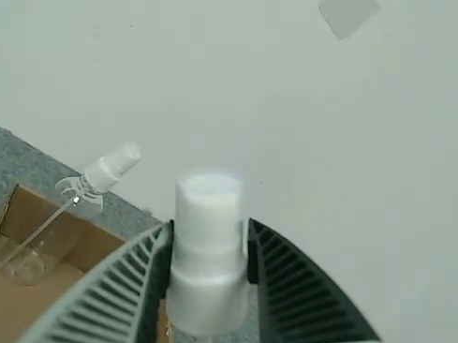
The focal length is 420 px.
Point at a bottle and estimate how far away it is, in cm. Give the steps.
Location: (25, 261)
Edges: (10, 279), (125, 144)
Apparent size = √((125 - 10)² + (279 - 144)²) = 177 px
Physical size ≈ 14.2 cm
Distance from the camera = focal length · physical size / apparent size = 420 · 14.2 / 177 = 33.7 cm
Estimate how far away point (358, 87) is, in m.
0.548
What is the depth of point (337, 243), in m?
0.710
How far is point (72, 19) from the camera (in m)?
0.436
